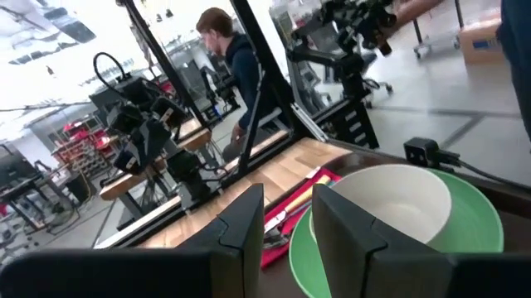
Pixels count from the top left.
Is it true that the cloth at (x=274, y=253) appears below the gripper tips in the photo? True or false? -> True
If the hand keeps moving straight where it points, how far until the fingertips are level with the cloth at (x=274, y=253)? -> 26.5 centimeters
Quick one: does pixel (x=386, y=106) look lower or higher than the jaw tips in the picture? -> Higher
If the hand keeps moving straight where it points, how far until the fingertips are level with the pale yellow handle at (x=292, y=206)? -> 36.9 centimeters
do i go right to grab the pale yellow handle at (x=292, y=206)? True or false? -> True
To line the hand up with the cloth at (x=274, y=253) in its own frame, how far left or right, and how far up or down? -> 0.1 centimeters to the right, then 25.8 centimeters down
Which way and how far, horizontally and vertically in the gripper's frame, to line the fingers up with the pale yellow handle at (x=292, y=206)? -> 3.9 centimeters to the right, then 23.1 centimeters down
